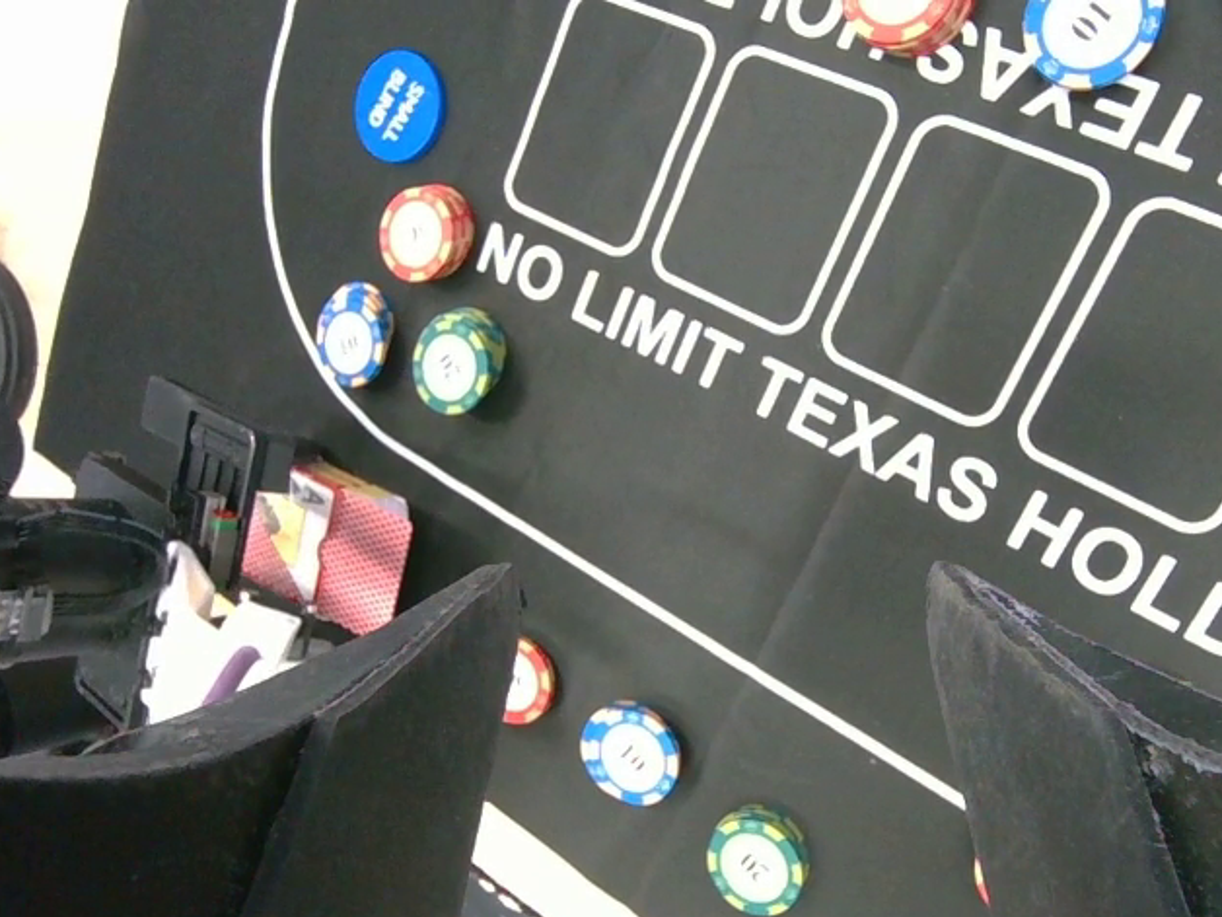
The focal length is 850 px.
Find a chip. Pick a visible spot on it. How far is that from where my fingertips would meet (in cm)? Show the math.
Where the fingertips would meet: pixel (715, 628), depth ≈ 14.8 cm
Chip: pixel (1090, 37), depth ≈ 26.2 cm
Ahead = object depth - fingertip depth = 26.2 - 14.8 = 11.4 cm
Right of the fingertips ≈ 11.6 cm
Down from the fingertips ≈ -16.4 cm
Total distance = √(ahead² + right² + down²) = √(11.4² + 11.6² + (-16.4)²) = 23.1 cm
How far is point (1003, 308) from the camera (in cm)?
29.3
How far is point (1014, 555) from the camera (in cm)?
29.9
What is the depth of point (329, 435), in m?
0.415
